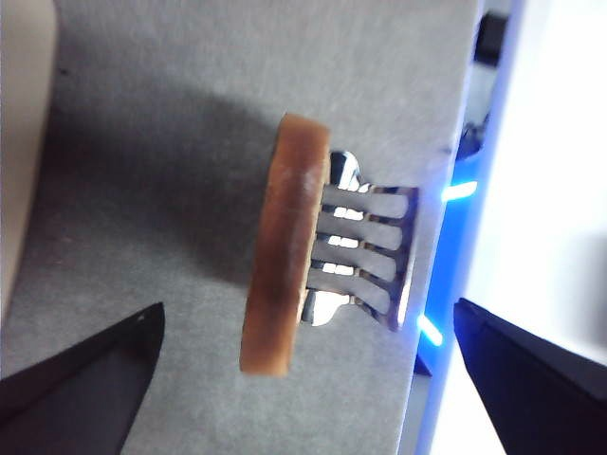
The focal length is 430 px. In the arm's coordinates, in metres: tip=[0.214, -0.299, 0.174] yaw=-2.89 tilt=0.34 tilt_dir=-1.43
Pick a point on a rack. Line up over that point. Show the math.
Rack: at (364, 247)
Spot straight below the gripper: (303, 267)
Gap right in the picture ≈ 0.043 m
Gap up in the picture ≈ 0.013 m
Picture right, in the arm's axes = (cos(yaw), sin(yaw)) = (cos(-2.89), sin(-2.89)) = (-0.969, -0.249)
Picture up, in the arm's axes = (-sin(yaw), cos(yaw)) = (0.249, -0.969)
Move = gap right * picture right + gap up * picture up = 0.043 * (-0.969, -0.249) + 0.013 * (0.249, -0.969) = (-0.038, -0.023) m
Target = tip + move = (0.214, -0.299) + (-0.038, -0.023) = (0.176, -0.322) m
Length of the move = sqrt((-0.038)^2 + (-0.023)^2) = 0.044 m
Lined up to begin with (within 0.02 m)? 0.044 >= 0.02, so no
